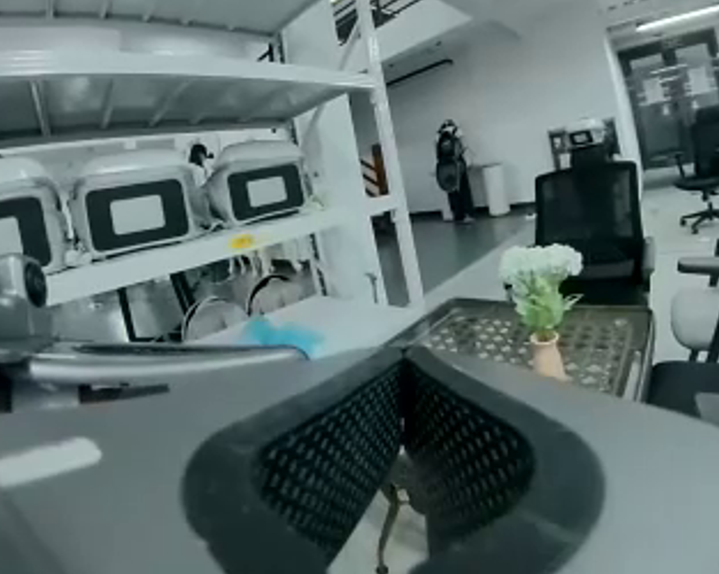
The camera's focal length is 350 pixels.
Depth estimate for the point at (x=683, y=272), please. Measure in meters. Round it. Return JSON. Answer: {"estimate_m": 0.7}
Please tell me whether the point at (x=522, y=28) or the point at (x=504, y=118) is farther from the camera. Return JSON. Answer: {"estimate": "point at (x=504, y=118)"}
What distance separates the point at (x=444, y=180) from the camera, in meters? Round it. Return JSON. Answer: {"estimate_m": 4.5}
Of the point at (x=545, y=118) and the point at (x=148, y=127), which is a longer way from the camera? Return JSON. Answer: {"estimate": "point at (x=545, y=118)"}
I'm wondering how far the point at (x=504, y=118) is from the point at (x=683, y=272). Measure in meters. Round it. Return JSON. Answer: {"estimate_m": 4.3}
depth of the point at (x=665, y=40)
Measure in meters. Round it. Return JSON. Answer: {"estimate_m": 3.1}
